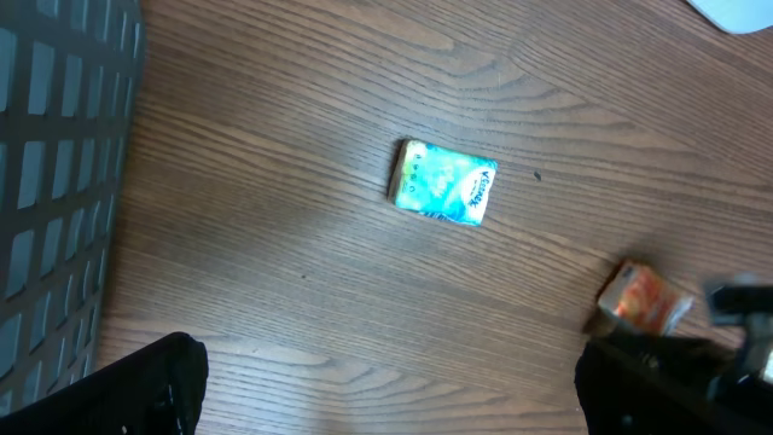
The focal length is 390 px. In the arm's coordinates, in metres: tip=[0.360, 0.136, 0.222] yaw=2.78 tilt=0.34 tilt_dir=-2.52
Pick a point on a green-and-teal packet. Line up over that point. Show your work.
Green-and-teal packet: at (441, 179)
Going straight down, the gripper lands at: (332, 212)
Error right in the image: about 0.080 m
Error up in the image: about 0.028 m
Image right, in the arm's axes = (cos(yaw), sin(yaw)) = (cos(2.78), sin(2.78)) = (-0.935, 0.354)
Image up, in the arm's axes = (-sin(yaw), cos(yaw)) = (-0.354, -0.935)
Move = error right * image right + error up * image up = 0.080 * (-0.935, 0.354) + 0.028 * (-0.354, -0.935) = (-0.085, 0.002) m
Target = tip + move = (0.360, 0.136) + (-0.085, 0.002) = (0.275, 0.138) m
Distance to move = sqrt((-0.085)^2 + 0.002^2) = 0.085 m
Lined up already (within 0.02 m)? 0.085 >= 0.02, so no
